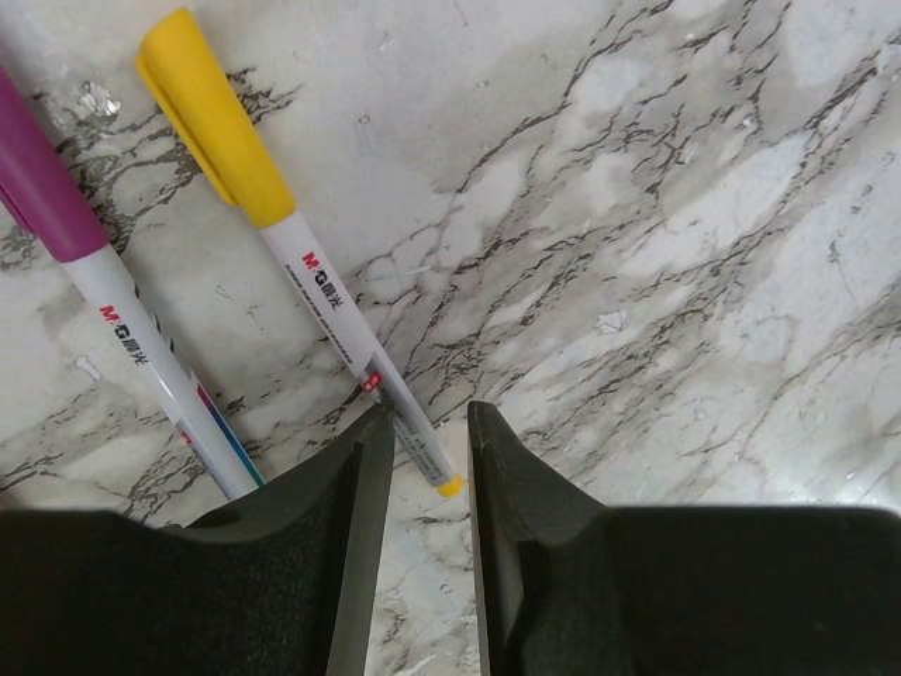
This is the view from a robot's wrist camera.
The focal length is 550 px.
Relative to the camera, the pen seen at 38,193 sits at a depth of 10 cm.
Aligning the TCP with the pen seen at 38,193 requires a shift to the left.
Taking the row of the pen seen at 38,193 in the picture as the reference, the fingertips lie below it.
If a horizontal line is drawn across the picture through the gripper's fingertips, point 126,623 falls below it.
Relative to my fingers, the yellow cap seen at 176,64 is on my left.
